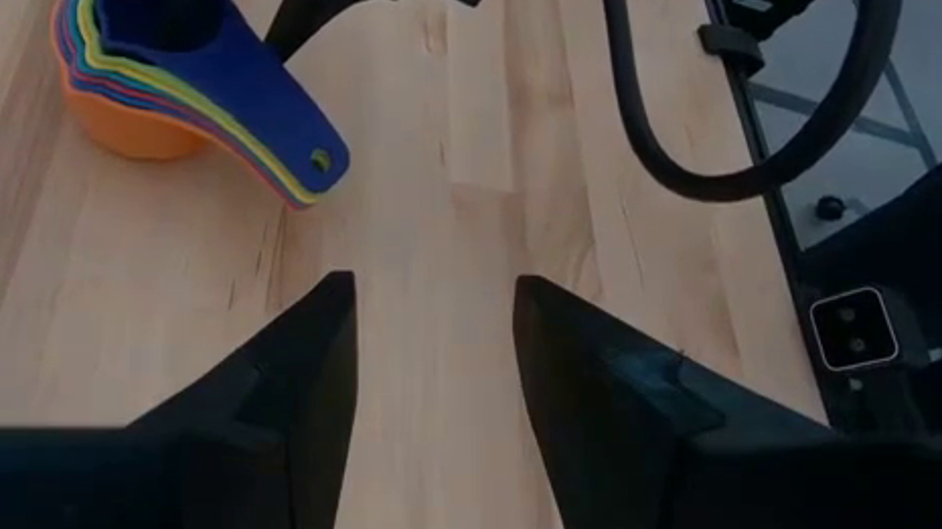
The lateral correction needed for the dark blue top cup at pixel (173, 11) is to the left.
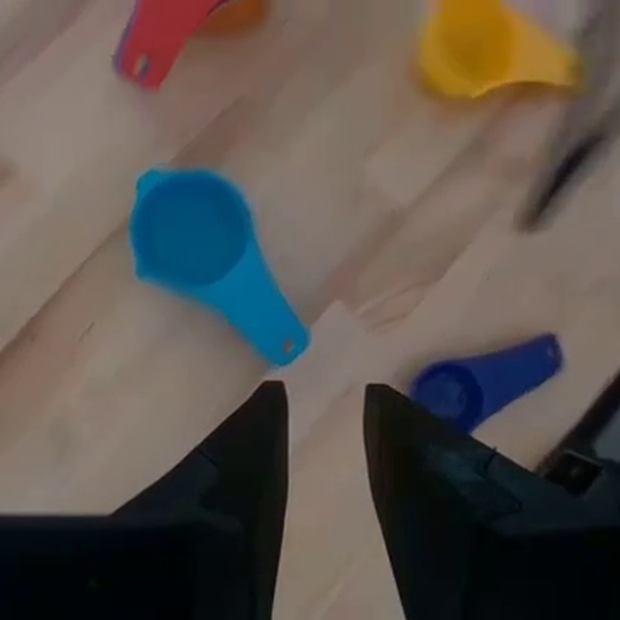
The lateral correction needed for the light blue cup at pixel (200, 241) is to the left.
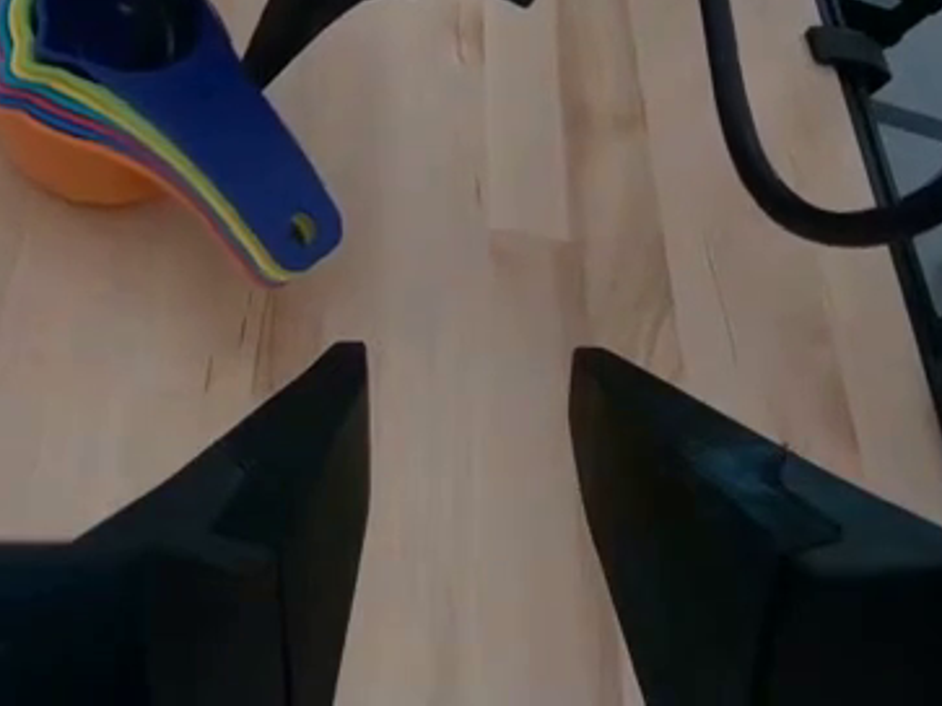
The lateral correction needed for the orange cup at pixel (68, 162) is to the left.
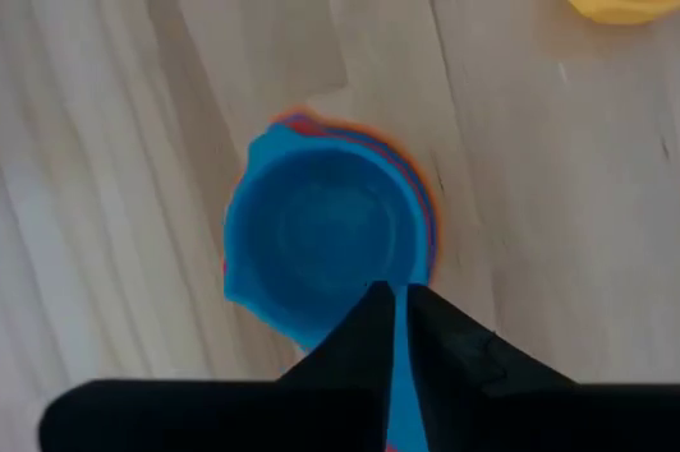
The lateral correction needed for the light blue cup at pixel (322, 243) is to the left.
